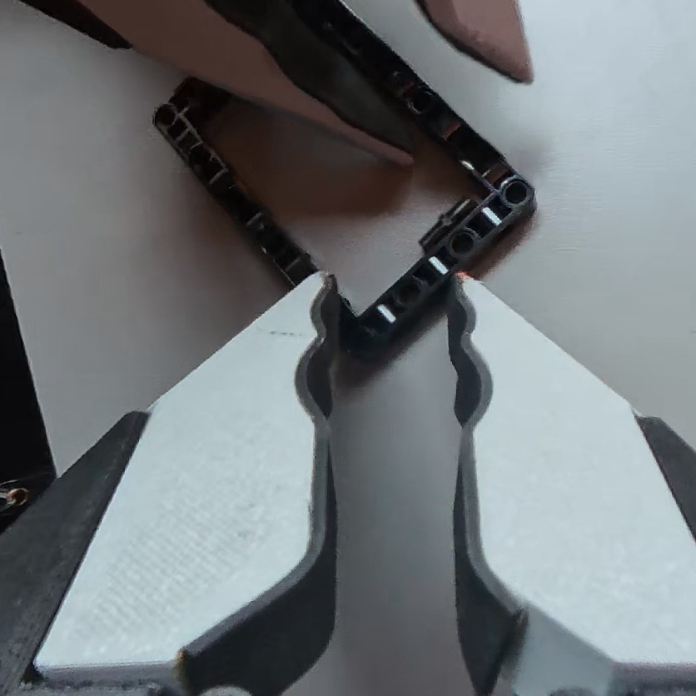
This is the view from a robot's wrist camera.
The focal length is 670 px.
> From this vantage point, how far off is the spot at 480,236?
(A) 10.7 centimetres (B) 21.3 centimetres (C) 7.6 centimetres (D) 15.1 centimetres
(D)
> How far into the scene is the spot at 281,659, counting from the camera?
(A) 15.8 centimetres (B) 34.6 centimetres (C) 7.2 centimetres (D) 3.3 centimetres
(C)
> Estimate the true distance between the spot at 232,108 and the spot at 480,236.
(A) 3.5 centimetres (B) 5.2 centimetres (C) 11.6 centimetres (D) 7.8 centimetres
(D)
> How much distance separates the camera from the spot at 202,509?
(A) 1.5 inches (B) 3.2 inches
(B)
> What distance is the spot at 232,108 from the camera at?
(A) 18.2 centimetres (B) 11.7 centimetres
(A)
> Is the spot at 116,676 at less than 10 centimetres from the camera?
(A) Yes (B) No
(A)
